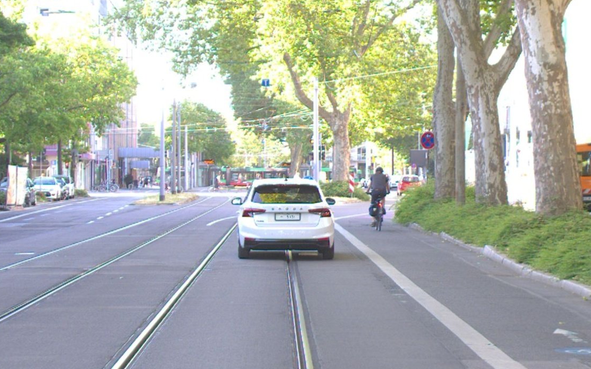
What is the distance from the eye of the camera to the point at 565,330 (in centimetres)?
1853

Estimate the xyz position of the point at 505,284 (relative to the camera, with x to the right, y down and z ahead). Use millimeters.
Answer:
(3042, 1439, 26450)

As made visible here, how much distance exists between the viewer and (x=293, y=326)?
60.1 feet

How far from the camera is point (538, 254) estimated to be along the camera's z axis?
98.6 ft

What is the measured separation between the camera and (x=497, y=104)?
143 ft

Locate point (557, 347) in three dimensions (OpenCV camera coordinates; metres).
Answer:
(2.38, 1.48, 16.56)

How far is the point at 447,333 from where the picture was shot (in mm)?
17528

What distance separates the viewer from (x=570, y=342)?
56.2ft

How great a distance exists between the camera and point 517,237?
3329 cm

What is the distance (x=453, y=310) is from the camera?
20.7 meters

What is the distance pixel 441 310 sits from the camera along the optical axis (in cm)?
2073

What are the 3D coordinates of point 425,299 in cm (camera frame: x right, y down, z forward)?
(160, 140, 2243)
